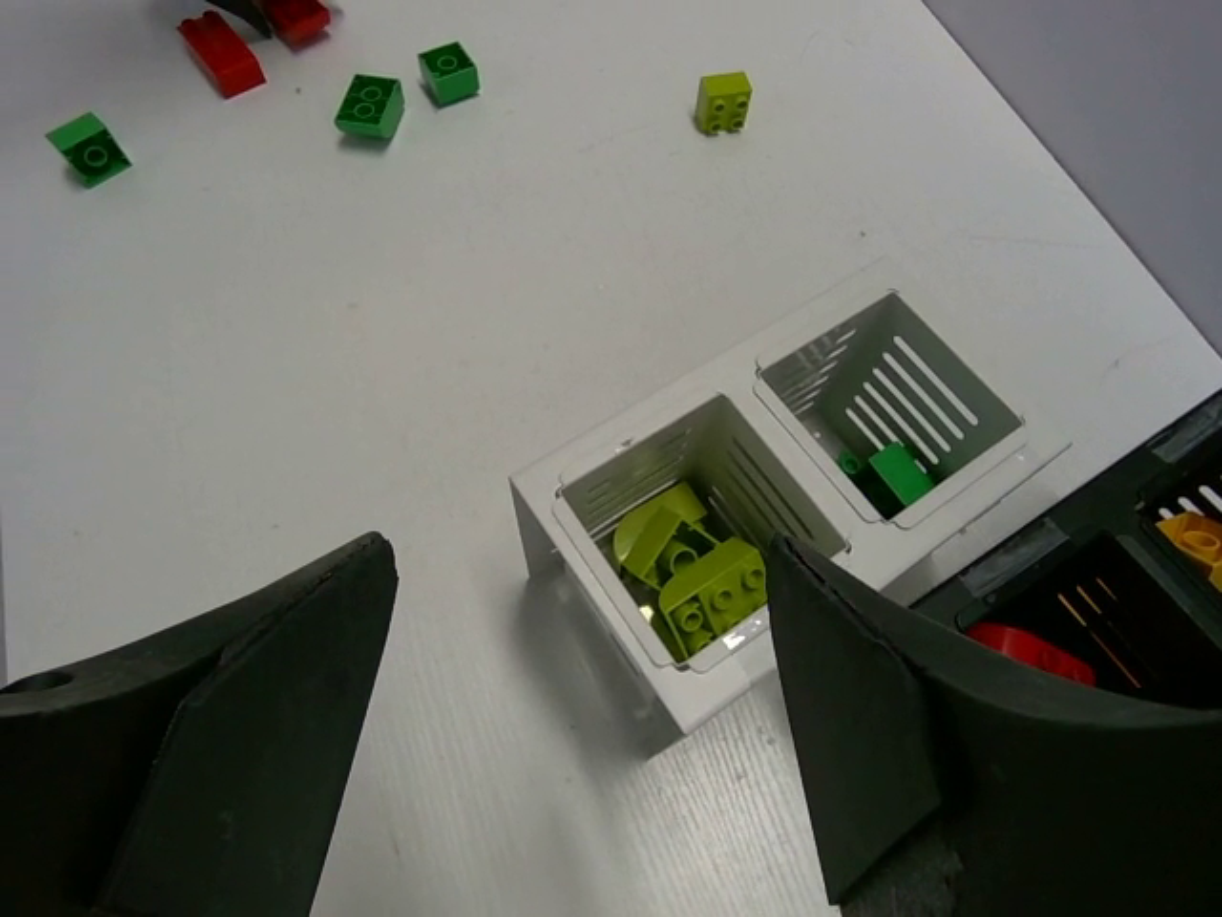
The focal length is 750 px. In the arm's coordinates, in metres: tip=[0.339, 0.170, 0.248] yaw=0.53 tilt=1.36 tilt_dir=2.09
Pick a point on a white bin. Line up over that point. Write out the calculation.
White bin: at (602, 660)
Going straight down, the gripper lands at: (567, 728)
Error right in the picture ≈ 0.016 m
Error up in the picture ≈ 0.033 m
Picture right, in the arm's axes = (cos(yaw), sin(yaw)) = (cos(0.53), sin(0.53)) = (0.863, 0.506)
Picture up, in the arm's axes = (-sin(yaw), cos(yaw)) = (-0.506, 0.863)
Move = error right × picture right + error up × picture up = 0.016 × (0.863, 0.506) + 0.033 × (-0.506, 0.863) = (-0.003, 0.037) m
Goal = tip + move = (0.339, 0.170) + (-0.003, 0.037) = (0.336, 0.207) m
Length of the move = √((-0.003)² + 0.037²) = 0.037 m
Lined up to begin with (within 0.02 m)? 0.037 ≥ 0.02, so no
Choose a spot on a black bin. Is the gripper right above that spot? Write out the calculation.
Black bin: at (1070, 549)
Going straight down, the gripper lands at: (567, 728)
Error right in the picture ≈ 0.176 m
Error up in the picture ≈ 0.044 m
Picture right, in the arm's axes = (cos(yaw), sin(yaw)) = (cos(0.53), sin(0.53)) = (0.863, 0.506)
Picture up, in the arm's axes = (-sin(yaw), cos(yaw)) = (-0.506, 0.863)
Move = error right × picture right + error up × picture up = 0.176 × (0.863, 0.506) + 0.044 × (-0.506, 0.863) = (0.130, 0.127) m
Goal = tip + move = (0.339, 0.170) + (0.130, 0.127) = (0.469, 0.297) m
Length of the move = √(0.130² + 0.127²) = 0.182 m
Lined up (within 0.02 m)? 0.182 ≥ 0.02, so no
